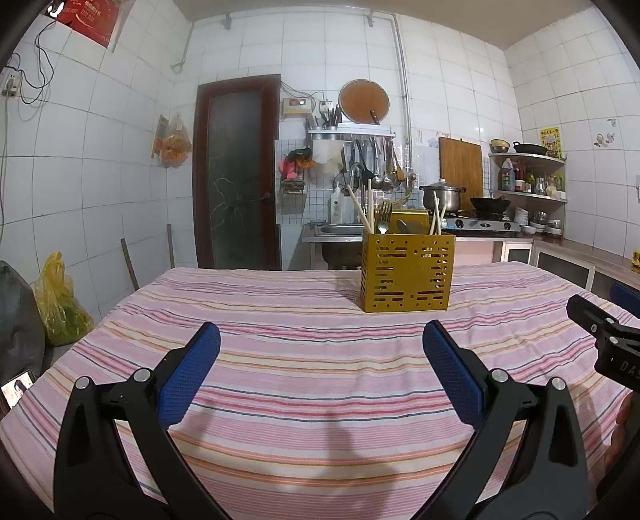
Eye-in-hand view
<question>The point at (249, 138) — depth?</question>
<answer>Around 1.57 metres</answer>
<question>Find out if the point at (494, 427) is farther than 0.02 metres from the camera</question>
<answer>Yes</answer>
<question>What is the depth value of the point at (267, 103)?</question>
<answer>Around 1.50 metres</answer>
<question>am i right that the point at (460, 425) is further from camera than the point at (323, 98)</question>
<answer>No</answer>
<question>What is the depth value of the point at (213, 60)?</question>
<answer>Around 1.38 metres</answer>
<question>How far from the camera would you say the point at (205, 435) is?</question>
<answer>Around 0.15 metres</answer>
